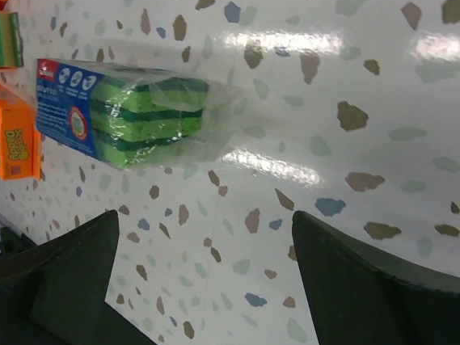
If a robot misplaced the orange pack near (4, 136) onto the green sponge pack near (126, 116)'s location, which direction in the image fixes it, left or right? -> Left.
Suppose the green sponge pack near (126, 116) is pushed on its right side, camera view. Does it slide toward the orange pack near (4, 136)? -> Yes.
